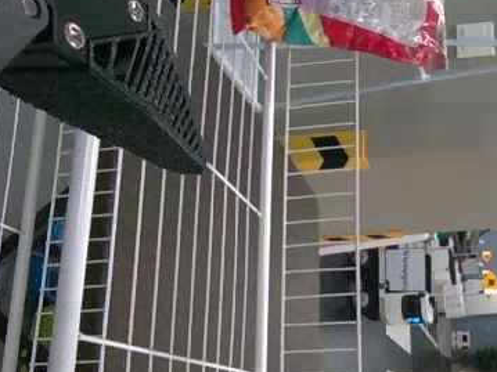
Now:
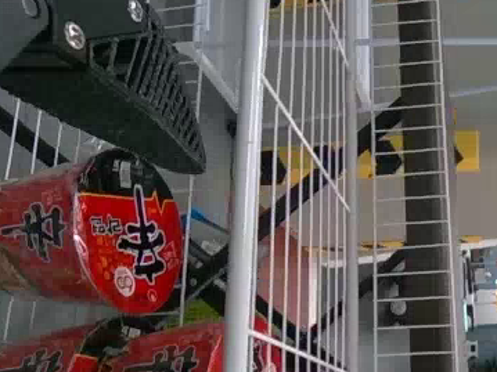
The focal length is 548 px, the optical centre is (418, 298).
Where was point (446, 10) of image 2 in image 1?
out of view
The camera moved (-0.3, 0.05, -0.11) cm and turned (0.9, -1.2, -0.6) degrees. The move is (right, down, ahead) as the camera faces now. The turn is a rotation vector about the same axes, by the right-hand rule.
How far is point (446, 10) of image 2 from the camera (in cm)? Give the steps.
In image 1: out of view, so can't triangulate
Estimated depth ~ 178.3 cm
